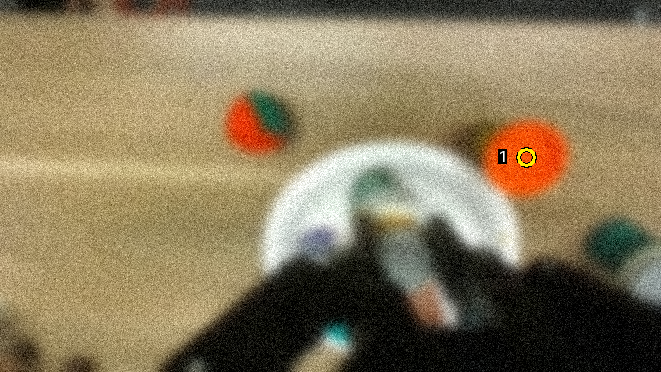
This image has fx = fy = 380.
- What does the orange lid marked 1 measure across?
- About 5.4 cm, judging by the image.
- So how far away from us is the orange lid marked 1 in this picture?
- About 25.6 cm from the camera.
